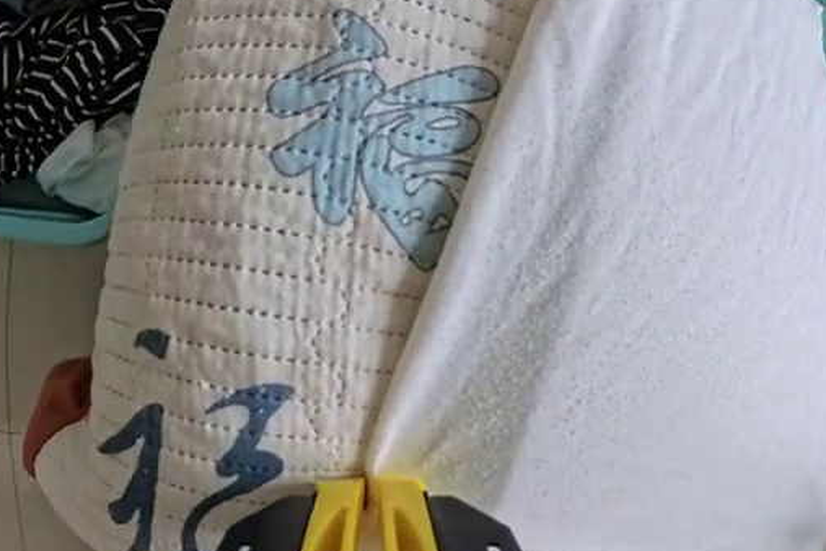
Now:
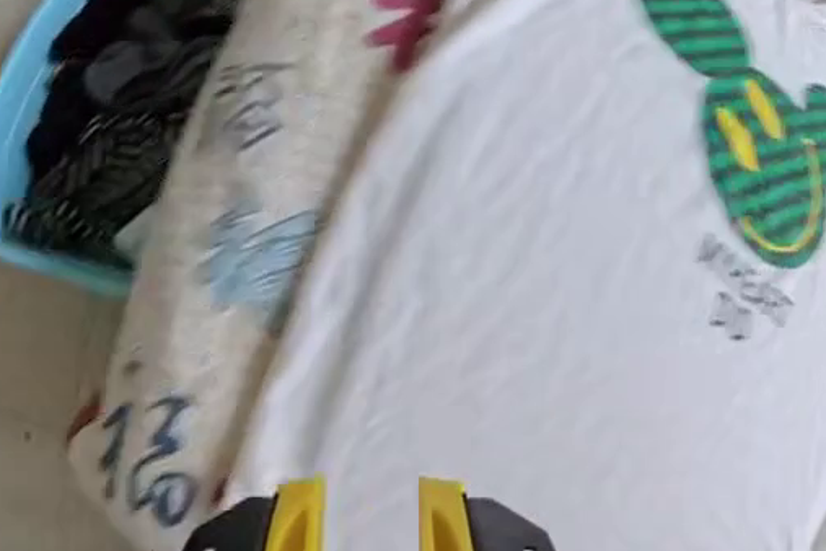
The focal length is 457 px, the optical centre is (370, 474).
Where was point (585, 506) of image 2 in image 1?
[749, 469]
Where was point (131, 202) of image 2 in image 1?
[56, 122]
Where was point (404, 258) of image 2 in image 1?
[617, 159]
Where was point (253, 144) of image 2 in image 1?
out of view
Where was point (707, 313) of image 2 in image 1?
out of view
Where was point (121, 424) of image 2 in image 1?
[144, 444]
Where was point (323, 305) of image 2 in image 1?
[512, 220]
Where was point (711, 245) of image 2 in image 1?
out of view
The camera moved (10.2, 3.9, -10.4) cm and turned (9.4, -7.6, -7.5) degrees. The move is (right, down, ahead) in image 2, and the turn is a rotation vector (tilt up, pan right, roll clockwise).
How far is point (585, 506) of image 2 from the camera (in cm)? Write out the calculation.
Match in image 1: (749, 469)
Lens distortion: too large to triangulate
Depth by eye ≈ 28.3 cm
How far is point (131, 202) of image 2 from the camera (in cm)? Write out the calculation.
Match in image 1: (56, 122)
Lens distortion: too large to triangulate
Depth by eye ≈ 47.7 cm
